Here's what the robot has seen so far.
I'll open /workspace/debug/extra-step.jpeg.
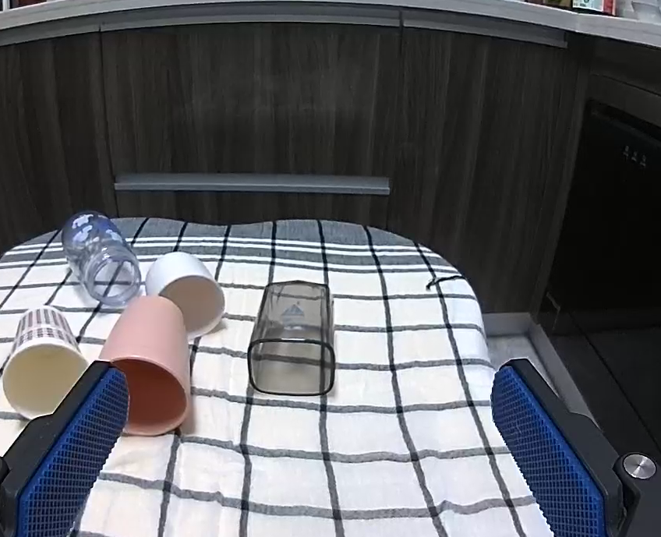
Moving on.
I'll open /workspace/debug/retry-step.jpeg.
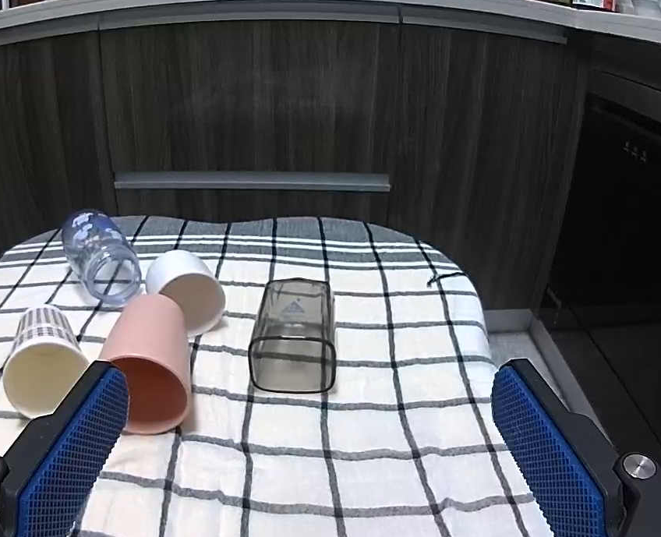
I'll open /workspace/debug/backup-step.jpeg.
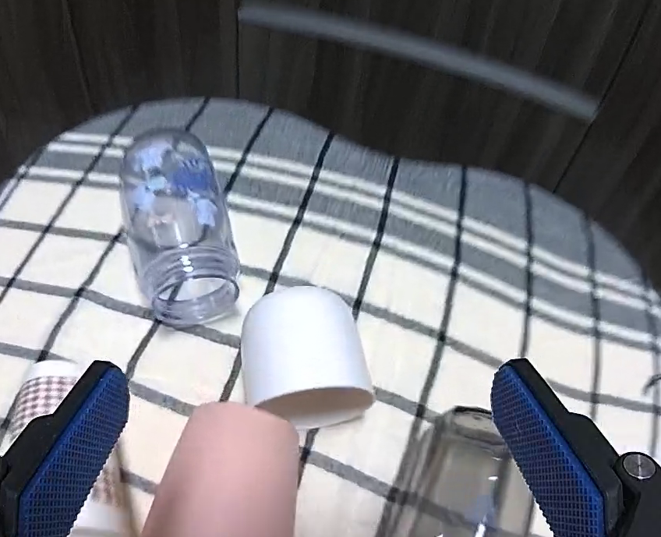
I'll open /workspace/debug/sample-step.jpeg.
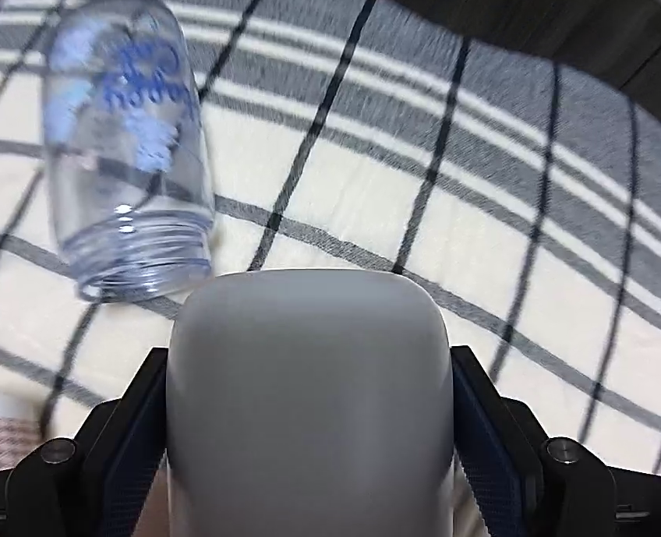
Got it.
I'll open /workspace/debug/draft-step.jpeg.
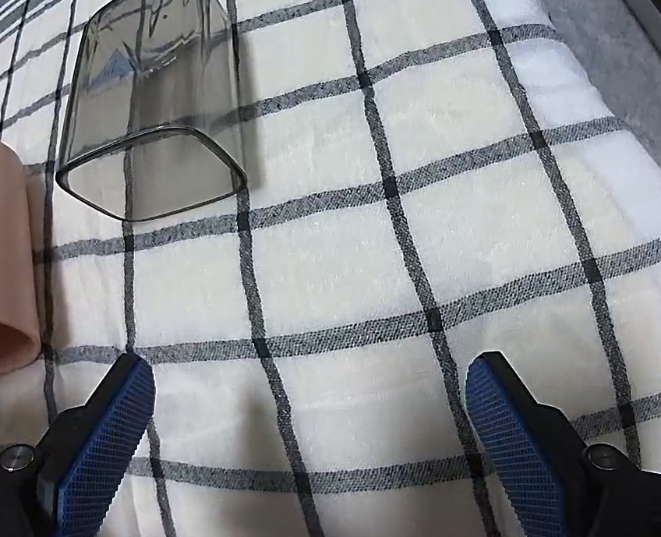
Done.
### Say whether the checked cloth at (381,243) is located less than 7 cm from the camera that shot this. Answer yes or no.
No

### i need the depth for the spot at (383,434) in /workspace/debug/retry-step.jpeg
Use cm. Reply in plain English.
In camera coordinates, the spot at (383,434) in /workspace/debug/retry-step.jpeg has a depth of 34.3 cm.

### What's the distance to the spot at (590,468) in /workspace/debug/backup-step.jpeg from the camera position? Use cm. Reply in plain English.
The spot at (590,468) in /workspace/debug/backup-step.jpeg lies at roughly 7.1 cm from the camera.

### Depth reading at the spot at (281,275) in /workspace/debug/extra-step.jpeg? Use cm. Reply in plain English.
The camera sees the spot at (281,275) in /workspace/debug/extra-step.jpeg at a depth of 54.2 cm.

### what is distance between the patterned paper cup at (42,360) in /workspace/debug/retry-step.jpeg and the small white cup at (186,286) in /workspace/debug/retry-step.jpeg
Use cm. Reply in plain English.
As the crow flies, the patterned paper cup at (42,360) in /workspace/debug/retry-step.jpeg to the small white cup at (186,286) in /workspace/debug/retry-step.jpeg is 14.7 cm.

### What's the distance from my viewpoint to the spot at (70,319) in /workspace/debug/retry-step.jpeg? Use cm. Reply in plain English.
The estimated depth of the spot at (70,319) in /workspace/debug/retry-step.jpeg from the camera is 43.9 cm.

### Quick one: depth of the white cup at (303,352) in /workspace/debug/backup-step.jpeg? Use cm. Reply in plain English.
Along the camera's viewing axis, the white cup at (303,352) in /workspace/debug/backup-step.jpeg is 23.4 cm out.

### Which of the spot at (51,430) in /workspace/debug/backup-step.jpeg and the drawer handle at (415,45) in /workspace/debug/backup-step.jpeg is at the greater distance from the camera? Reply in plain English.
Of the spot at (51,430) in /workspace/debug/backup-step.jpeg and the drawer handle at (415,45) in /workspace/debug/backup-step.jpeg, the one sitting further away is the drawer handle at (415,45) in /workspace/debug/backup-step.jpeg.

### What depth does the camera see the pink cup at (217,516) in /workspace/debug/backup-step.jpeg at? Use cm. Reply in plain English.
The pink cup at (217,516) in /workspace/debug/backup-step.jpeg sits 18.2 cm from the camera.

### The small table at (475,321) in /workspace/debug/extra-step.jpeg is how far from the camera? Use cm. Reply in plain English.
The distance between the lens and the small table at (475,321) in /workspace/debug/extra-step.jpeg is 47.9 cm.

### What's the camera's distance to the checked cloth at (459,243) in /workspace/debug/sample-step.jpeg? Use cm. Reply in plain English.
The distance between the lens and the checked cloth at (459,243) in /workspace/debug/sample-step.jpeg is 22.5 cm.

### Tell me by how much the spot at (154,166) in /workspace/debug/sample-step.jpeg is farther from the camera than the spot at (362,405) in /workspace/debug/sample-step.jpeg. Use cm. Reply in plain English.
Subtracting the depth of the spot at (362,405) in /workspace/debug/sample-step.jpeg from that of the spot at (154,166) in /workspace/debug/sample-step.jpeg gives 6.9 cm.

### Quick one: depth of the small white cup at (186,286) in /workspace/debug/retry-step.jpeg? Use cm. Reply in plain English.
The small white cup at (186,286) in /workspace/debug/retry-step.jpeg sits 41.3 cm from the camera.

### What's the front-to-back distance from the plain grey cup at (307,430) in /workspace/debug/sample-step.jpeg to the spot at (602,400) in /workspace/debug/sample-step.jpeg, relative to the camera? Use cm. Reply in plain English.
Along the optical axis, the spot at (602,400) in /workspace/debug/sample-step.jpeg lies beyond the plain grey cup at (307,430) in /workspace/debug/sample-step.jpeg by 13.0 cm.

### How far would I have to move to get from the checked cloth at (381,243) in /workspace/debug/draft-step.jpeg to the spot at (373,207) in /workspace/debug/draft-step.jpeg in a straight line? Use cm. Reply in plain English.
Measured point to point, the checked cloth at (381,243) in /workspace/debug/draft-step.jpeg and the spot at (373,207) in /workspace/debug/draft-step.jpeg are 1.5 cm apart.

